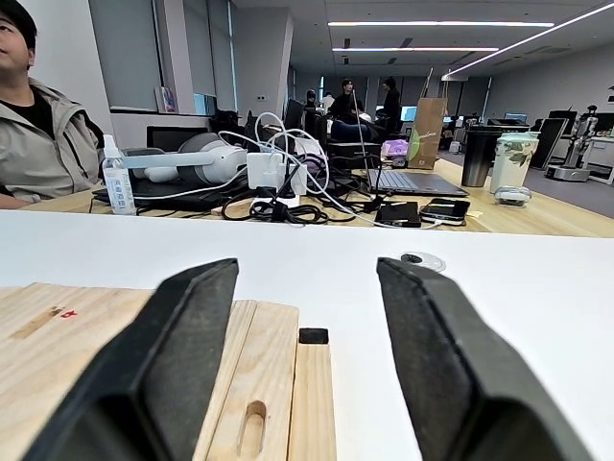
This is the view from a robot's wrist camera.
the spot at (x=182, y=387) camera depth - 6.3 cm
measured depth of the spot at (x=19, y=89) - 81.4 cm
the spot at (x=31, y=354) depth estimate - 18.0 cm
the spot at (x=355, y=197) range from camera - 71.6 cm
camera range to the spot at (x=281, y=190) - 58.0 cm
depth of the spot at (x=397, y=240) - 43.2 cm
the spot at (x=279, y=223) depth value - 50.5 cm
